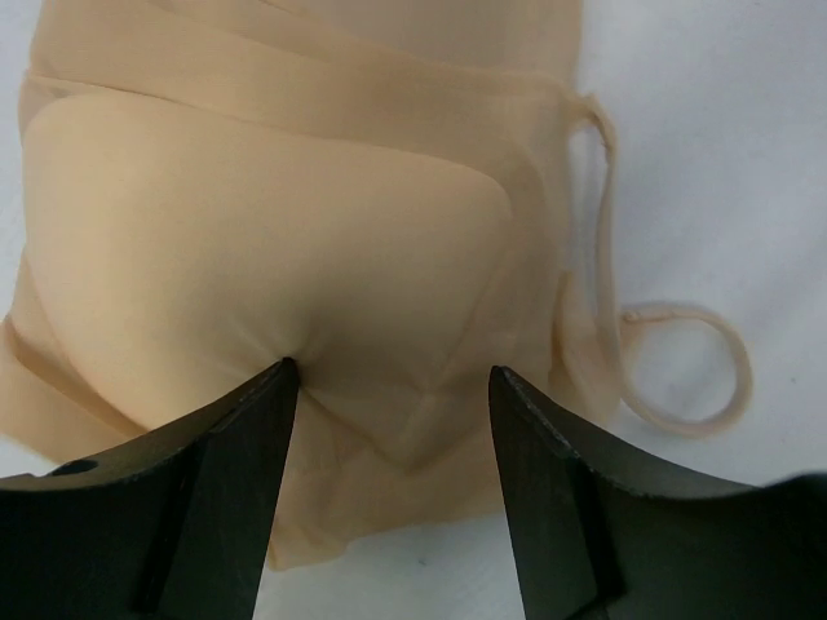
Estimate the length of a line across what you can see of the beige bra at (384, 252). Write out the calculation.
Physical span ≈ 14.8 cm
Endpoints: (362, 535), (401, 53)
Span in pixels = √((401 - 362)² + (535 - 53)²) = 484 px
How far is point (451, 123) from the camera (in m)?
0.15
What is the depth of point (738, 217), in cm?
16.3
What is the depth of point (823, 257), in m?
0.17
